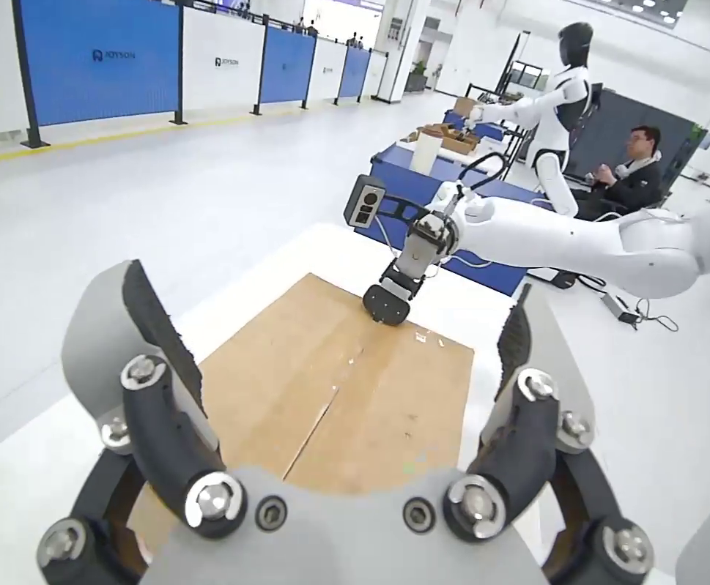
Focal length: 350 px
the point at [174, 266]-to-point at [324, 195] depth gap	4.2 ft
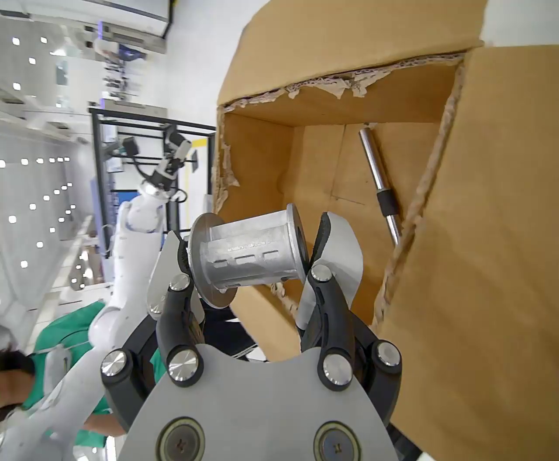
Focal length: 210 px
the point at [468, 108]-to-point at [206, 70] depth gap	7.8 ft
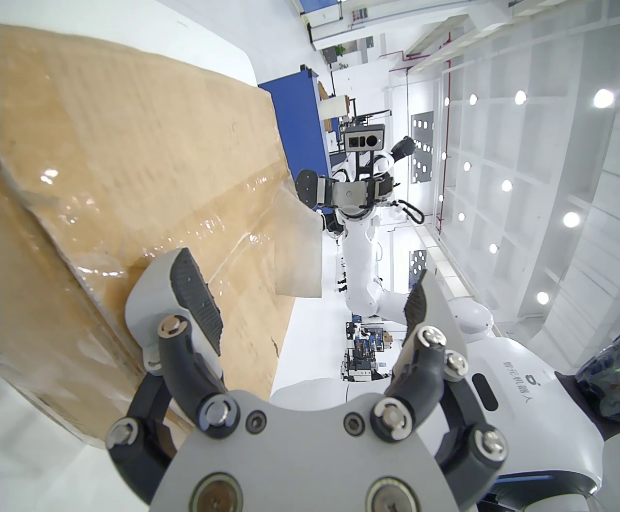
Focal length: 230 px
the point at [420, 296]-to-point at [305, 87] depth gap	2.7 ft
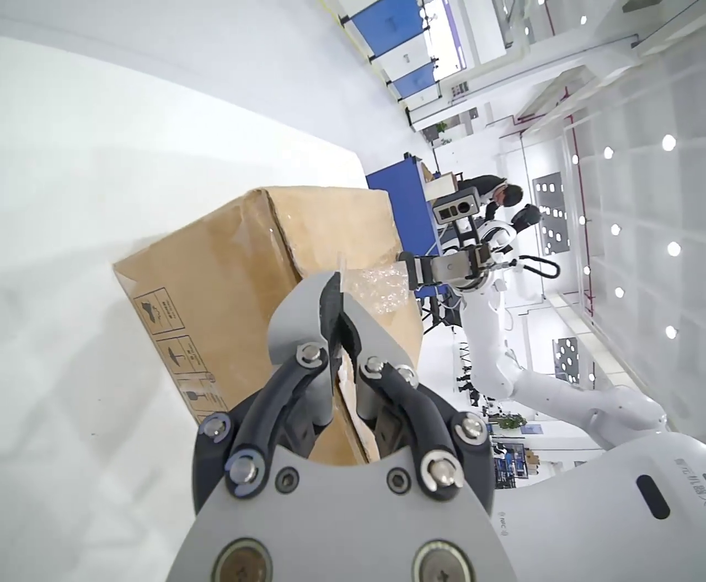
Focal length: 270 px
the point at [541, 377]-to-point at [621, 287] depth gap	14.7 ft
